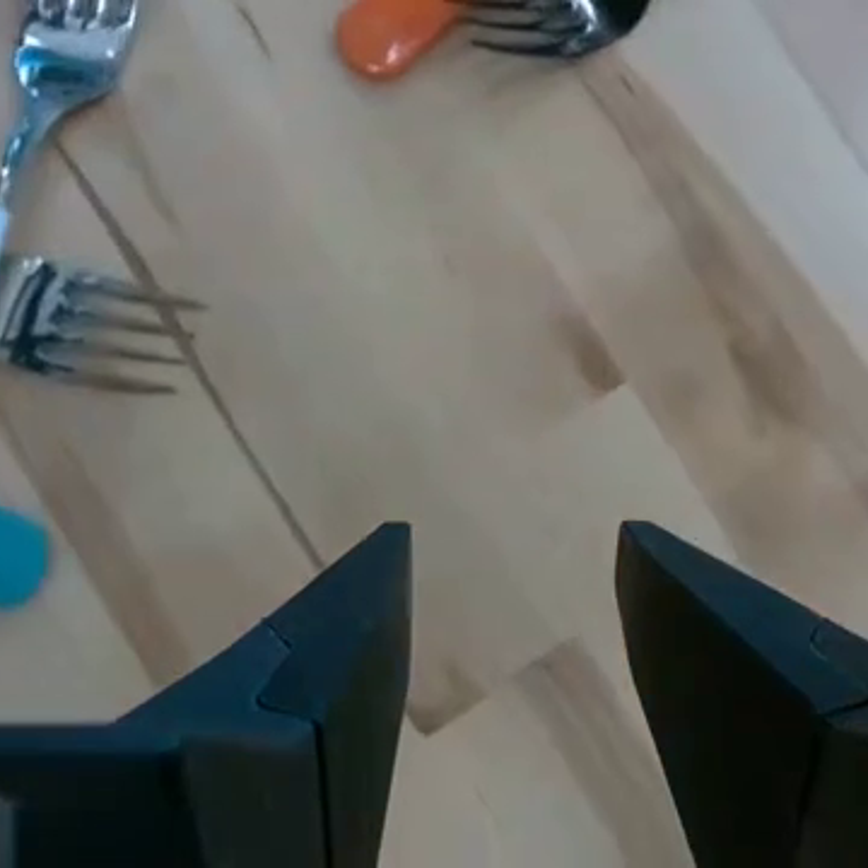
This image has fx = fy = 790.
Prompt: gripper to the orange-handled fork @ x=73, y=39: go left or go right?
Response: left

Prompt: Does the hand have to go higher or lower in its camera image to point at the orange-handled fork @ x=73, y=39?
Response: up

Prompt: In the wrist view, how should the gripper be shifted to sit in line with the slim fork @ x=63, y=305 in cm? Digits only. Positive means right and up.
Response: (-10.1, +1.8)

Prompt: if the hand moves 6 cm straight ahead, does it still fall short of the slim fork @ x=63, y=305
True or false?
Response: true

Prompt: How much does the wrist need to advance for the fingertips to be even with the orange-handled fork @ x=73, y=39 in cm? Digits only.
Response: 11.2

